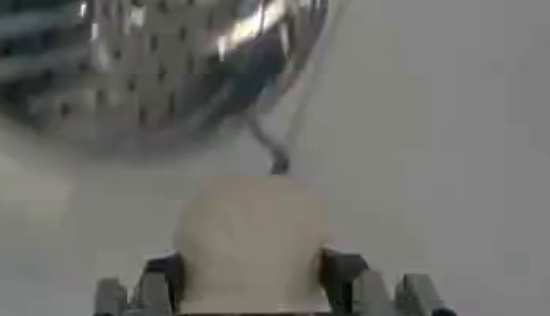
- depth margin the spot at [500, 51] over the spot at [153, 173]: 34.9 cm.
- the spot at [398, 41] camera range: 71.7 cm.
- Distance (the spot at [500, 51], the spot at [473, 143]): 16.7 cm.
